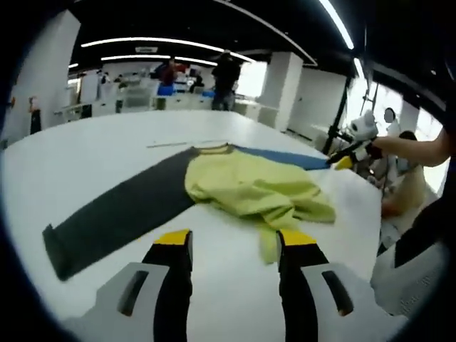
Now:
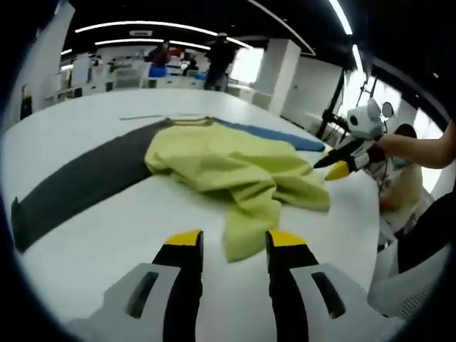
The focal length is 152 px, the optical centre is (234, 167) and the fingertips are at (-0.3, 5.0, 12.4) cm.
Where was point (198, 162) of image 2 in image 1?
[235, 192]
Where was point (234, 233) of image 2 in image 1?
[266, 246]
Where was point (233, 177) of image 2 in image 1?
[263, 203]
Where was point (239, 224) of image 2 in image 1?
[269, 239]
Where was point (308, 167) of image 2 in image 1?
[317, 190]
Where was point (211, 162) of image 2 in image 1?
[245, 194]
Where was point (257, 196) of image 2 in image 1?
[281, 216]
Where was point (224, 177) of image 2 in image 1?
[257, 204]
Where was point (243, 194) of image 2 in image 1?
[271, 215]
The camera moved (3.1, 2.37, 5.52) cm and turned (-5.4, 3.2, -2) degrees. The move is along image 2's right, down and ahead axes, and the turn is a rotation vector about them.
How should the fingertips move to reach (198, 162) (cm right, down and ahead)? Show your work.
Same point in image 1: (235, 192)
Lens distortion: small
With the camera's turn undone = (235, 192) rotated by (5.4, -3.2, 2) degrees = (226, 177)
Parallax in x = 226 − 198 = 28 px
Pixels from centre = 226 − 234 = -8 px
Depth = (focal length × move right − pixels from centre × move ahead) ÷ parallax = (152 × 3.1 − (-8) × 5.52) ÷ 28 = (471.2 − (-44.16)) ÷ 28 = 515.36 ÷ 28 = 18.4 cm
Right of the camera ≈ -4.5 cm
Down from the camera ≈ -0.7 cm
From the fingertips = (right, down, depth) − fingertips = (-4.5, -0.7, 18.4) − (-0.3, 5.0, 12.4) = (-4.2, -5.7, 6.0) cm
Between the fingers? no
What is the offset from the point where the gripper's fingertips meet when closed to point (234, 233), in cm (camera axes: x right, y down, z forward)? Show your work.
Same point in image 1: (266, 246)
Lens distortion: too large to triangulate
Depth by eye ≈ 13.7 cm
Right of the camera ≈ 0.0 cm
Down from the camera ≈ 6.4 cm
From the fingertips = (right, down, depth) − fingertips = (0.0, 6.4, 13.7) − (-0.3, 5.0, 12.4) = (0.3, 1.4, 1.3) cm
Between the fingers? maybe
